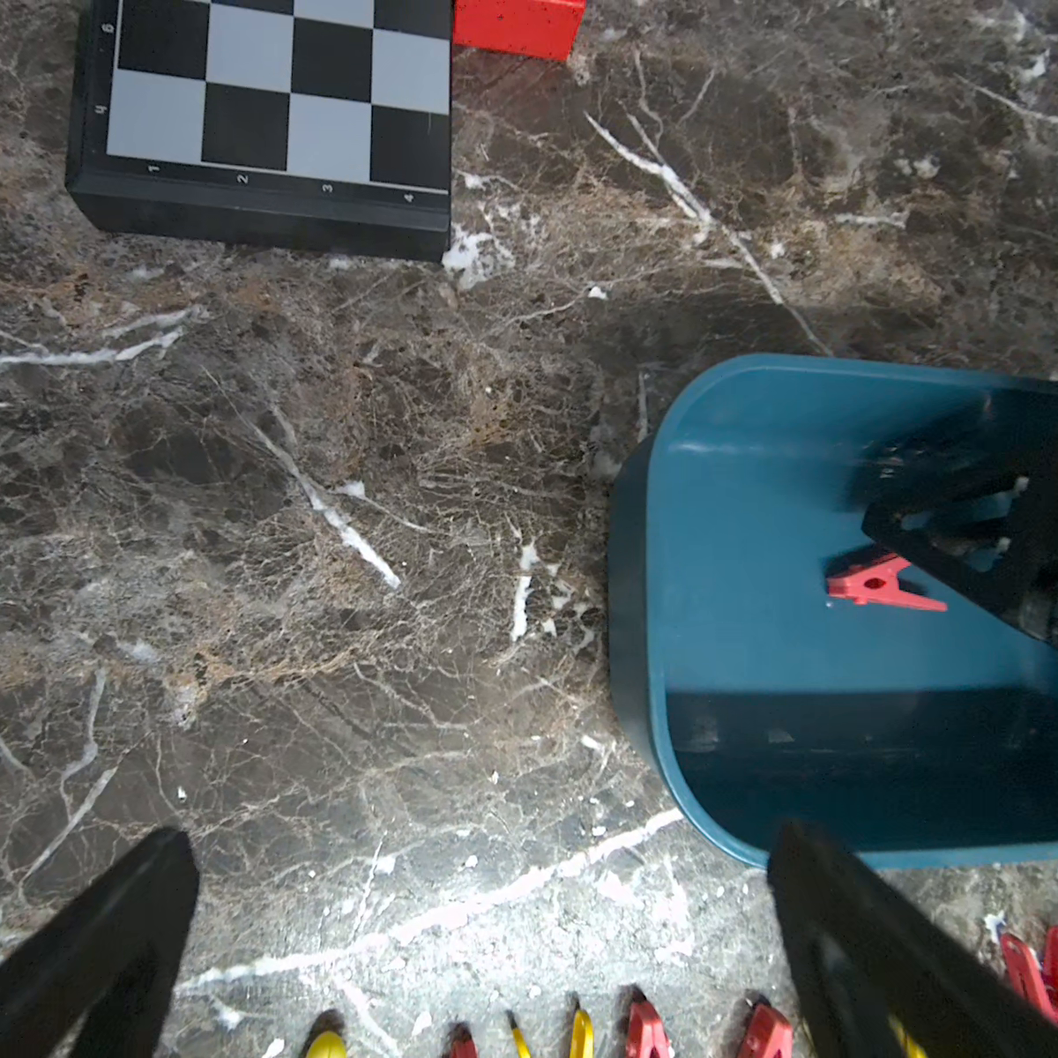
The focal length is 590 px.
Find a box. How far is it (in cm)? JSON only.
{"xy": [744, 440], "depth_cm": 27.4}
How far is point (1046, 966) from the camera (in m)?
0.273
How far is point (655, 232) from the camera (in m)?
0.289
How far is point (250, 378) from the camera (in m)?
0.247
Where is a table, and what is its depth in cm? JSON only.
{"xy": [285, 551], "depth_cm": 24.1}
